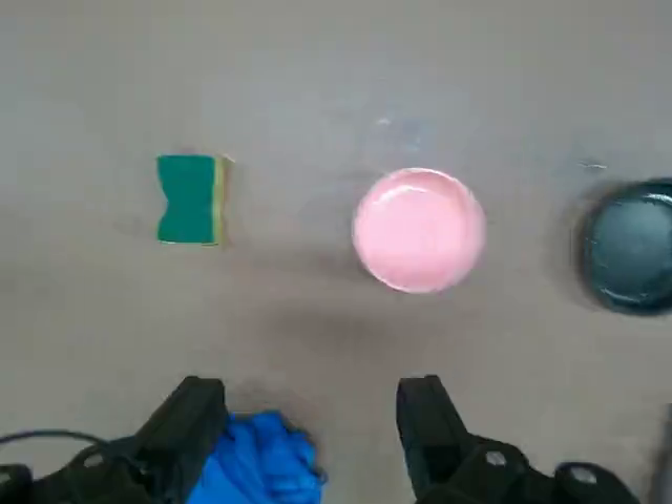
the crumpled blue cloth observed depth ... 49.0 cm
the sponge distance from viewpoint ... 46.6 cm
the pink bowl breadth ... 14.7 cm
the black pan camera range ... 49.9 cm
